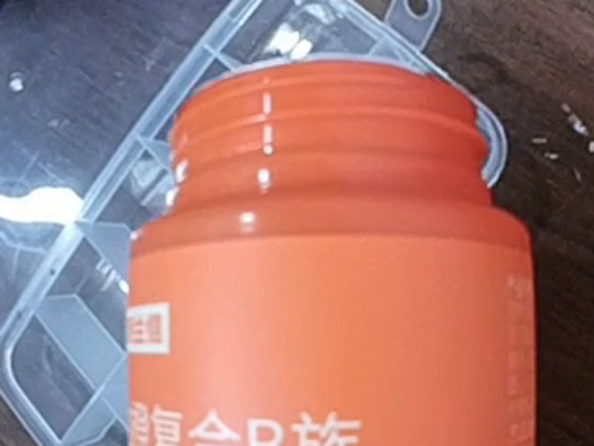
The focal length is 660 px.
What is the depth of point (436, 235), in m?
0.063
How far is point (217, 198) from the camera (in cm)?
6.9
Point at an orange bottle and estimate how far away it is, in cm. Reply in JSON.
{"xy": [335, 333], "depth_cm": 6.0}
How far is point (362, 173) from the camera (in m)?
0.066
